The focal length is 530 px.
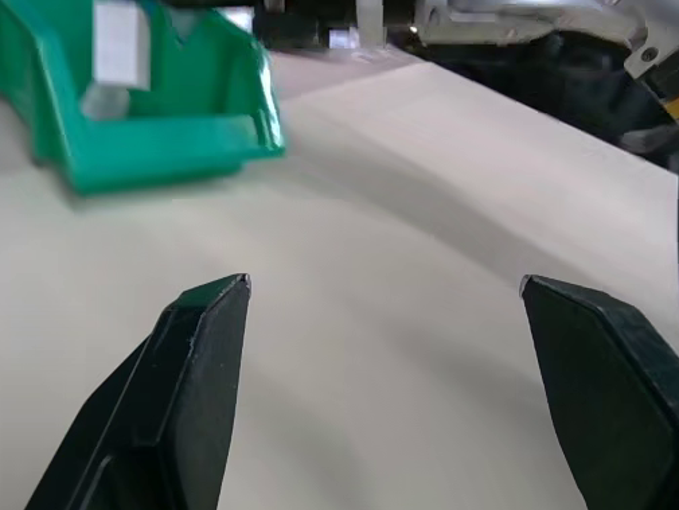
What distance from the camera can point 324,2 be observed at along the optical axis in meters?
0.224

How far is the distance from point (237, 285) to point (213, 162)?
200 mm

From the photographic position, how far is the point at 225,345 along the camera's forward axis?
0.276 feet

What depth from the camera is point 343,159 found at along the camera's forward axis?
376 mm

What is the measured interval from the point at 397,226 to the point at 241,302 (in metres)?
0.231

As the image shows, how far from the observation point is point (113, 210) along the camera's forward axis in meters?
0.264

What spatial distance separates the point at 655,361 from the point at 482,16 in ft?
0.585

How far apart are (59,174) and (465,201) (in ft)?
0.827

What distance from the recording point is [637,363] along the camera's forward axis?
0.067m

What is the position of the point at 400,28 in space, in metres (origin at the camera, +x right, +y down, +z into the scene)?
(0.026, -0.099, 0.232)

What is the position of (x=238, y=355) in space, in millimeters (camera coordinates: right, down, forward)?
(-18, 18, 95)

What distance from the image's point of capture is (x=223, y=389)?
0.269 ft

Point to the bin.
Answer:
(156,143)

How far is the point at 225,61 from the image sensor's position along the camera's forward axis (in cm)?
31.1

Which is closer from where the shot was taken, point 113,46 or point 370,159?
point 113,46

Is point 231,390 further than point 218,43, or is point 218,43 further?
point 218,43

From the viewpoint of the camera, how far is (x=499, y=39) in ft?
0.732

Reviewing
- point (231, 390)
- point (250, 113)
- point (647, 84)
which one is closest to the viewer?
point (231, 390)
